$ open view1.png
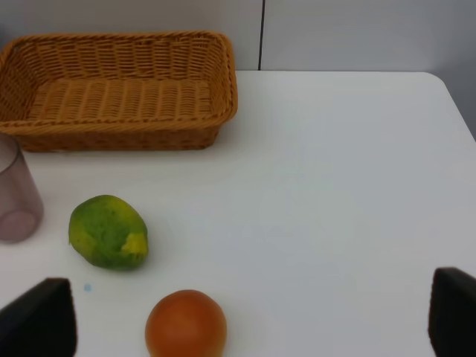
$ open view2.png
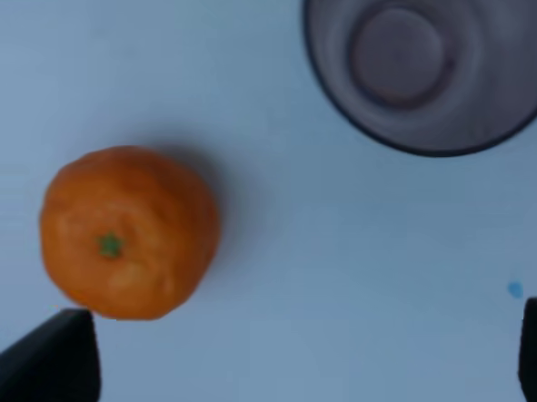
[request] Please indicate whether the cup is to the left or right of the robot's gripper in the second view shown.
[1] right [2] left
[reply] [1]
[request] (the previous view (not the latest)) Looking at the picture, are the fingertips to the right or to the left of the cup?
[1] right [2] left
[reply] [1]
